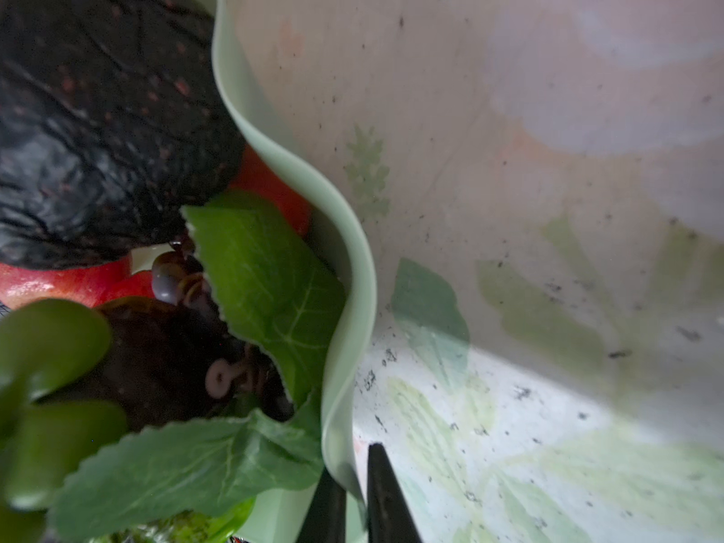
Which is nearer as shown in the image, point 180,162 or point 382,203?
point 180,162

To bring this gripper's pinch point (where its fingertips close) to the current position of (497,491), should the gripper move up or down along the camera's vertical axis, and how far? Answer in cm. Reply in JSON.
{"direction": "down", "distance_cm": 2.9}

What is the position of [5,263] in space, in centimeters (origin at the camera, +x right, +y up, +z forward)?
(-8.9, 0.2, 7.4)

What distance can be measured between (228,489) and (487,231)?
0.362 ft

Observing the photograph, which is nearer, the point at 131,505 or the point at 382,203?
the point at 131,505

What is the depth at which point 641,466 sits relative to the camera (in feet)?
0.293

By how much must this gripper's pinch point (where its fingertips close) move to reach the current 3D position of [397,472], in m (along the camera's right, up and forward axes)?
(0.021, -0.044, 0.064)

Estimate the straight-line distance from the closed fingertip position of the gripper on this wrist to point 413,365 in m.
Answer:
0.052

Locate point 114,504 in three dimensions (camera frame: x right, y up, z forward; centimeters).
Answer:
(-5.3, -4.7, 6.2)

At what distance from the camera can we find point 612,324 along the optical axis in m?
0.087

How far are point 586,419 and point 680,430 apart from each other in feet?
0.068

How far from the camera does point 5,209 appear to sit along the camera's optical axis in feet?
0.218

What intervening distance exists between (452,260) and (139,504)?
0.360ft

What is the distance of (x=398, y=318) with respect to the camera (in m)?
0.133

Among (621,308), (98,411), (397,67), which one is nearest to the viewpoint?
(98,411)

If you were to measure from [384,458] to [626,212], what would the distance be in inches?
3.47

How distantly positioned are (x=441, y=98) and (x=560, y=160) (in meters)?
0.041

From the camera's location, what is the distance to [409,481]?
0.496ft

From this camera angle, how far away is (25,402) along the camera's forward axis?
0.183 feet

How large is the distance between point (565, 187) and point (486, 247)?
0.088 ft

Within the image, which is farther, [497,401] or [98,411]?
[497,401]

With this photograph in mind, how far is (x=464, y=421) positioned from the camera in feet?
0.405

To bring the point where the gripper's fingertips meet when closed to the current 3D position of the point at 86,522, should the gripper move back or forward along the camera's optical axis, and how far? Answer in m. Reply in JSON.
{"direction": "back", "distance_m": 0.032}

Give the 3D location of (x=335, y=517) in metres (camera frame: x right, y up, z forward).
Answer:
(-0.006, -0.050, 0.063)

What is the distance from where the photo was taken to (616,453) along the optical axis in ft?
0.303

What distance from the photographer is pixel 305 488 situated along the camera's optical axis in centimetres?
9.9

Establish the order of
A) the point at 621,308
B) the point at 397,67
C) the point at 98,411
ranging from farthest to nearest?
the point at 397,67
the point at 621,308
the point at 98,411
